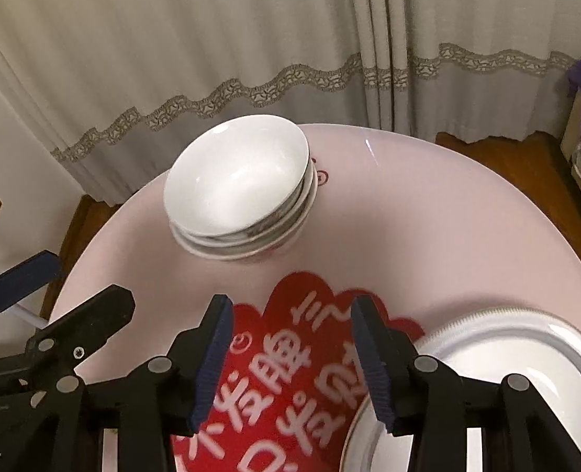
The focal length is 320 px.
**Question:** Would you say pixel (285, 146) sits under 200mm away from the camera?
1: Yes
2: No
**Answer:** 2

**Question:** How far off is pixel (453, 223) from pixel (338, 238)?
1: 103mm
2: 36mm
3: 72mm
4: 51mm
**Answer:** 1

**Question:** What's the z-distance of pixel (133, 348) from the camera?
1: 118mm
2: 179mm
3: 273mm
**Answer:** 3

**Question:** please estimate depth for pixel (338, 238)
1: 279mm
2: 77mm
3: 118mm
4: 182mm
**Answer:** 1

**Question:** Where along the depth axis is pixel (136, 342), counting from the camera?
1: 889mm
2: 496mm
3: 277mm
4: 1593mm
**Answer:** 3

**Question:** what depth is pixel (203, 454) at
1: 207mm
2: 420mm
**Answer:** 1

